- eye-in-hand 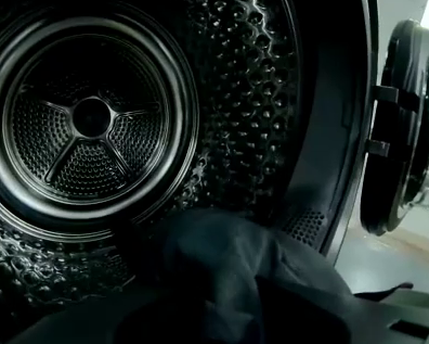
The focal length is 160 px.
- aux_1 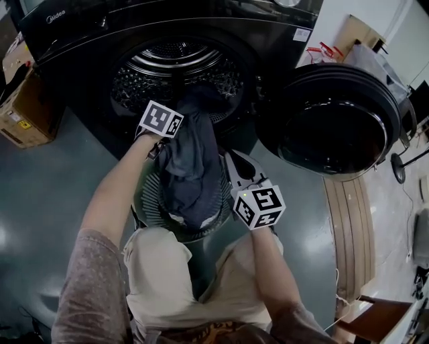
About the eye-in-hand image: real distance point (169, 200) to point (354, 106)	47.8 cm
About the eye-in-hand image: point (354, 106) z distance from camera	15.1 cm
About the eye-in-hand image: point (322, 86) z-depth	17.5 cm
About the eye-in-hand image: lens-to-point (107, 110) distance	36.9 cm
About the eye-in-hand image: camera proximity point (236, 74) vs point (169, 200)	point (236, 74)
